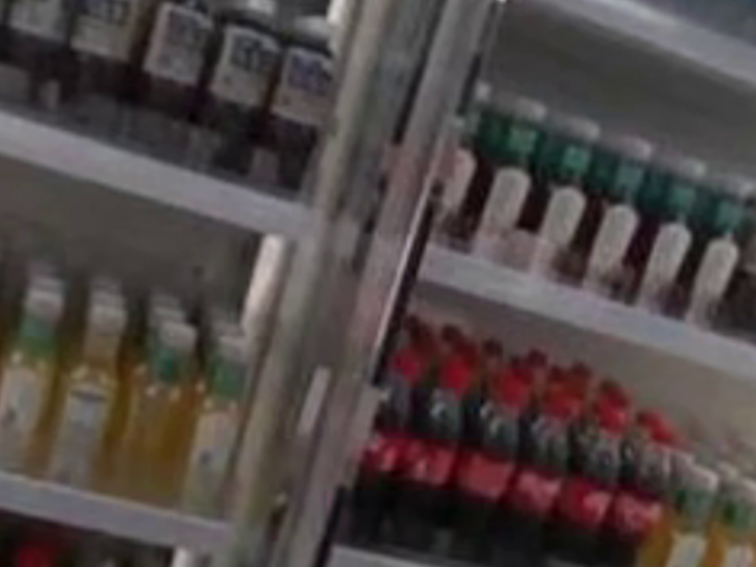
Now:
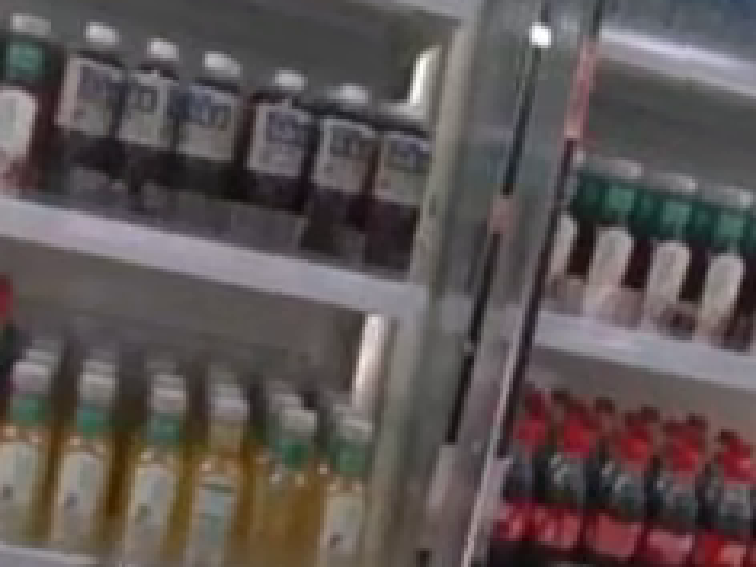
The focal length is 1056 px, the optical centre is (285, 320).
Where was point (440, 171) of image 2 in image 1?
[350, 94]
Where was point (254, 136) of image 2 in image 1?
[153, 37]
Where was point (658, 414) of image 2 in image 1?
[544, 360]
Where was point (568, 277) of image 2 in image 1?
[463, 213]
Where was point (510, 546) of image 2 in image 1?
[381, 477]
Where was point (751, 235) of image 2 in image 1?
[648, 188]
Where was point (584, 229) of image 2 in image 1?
[483, 166]
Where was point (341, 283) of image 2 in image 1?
[242, 202]
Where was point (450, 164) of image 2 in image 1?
[360, 88]
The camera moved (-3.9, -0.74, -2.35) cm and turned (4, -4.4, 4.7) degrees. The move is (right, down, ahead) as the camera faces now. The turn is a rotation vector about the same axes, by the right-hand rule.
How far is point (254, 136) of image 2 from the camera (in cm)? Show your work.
Same point in image 1: (153, 37)
Lens distortion: small
With the camera's turn undone = (153, 37) rotated by (-4, 4.4, -4.7) degrees = (217, 125)
Parallax in x = 217 - 254 = -37 px
Pixels from centre = 217 - 285 = -68 px
Depth = (focal length × move right - pixels from centre × move ahead) / parallax = (1056 × (-3.9) - (-68) × (-2.35)) / (-37) = (-4118.4 - 159.8) / (-37) = -4278.2 / (-37) = 115.6 cm
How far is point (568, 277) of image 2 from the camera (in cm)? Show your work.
Same point in image 1: (463, 213)
Lens distortion: small
With the camera's turn undone = (463, 213) rotated by (-4, 4.4, -4.7) degrees = (540, 268)
Parallax in x = 540 - 568 = -28 px
Pixels from centre = 540 - 285 = 255 px
Depth = (focal length × move right - pixels from centre × move ahead) / parallax = (1056 × (-3.9) - 255 × (-2.35)) / (-28) = (-4118.4 - (-599.25)) / (-28) = -3519.15 / (-28) = 125.7 cm
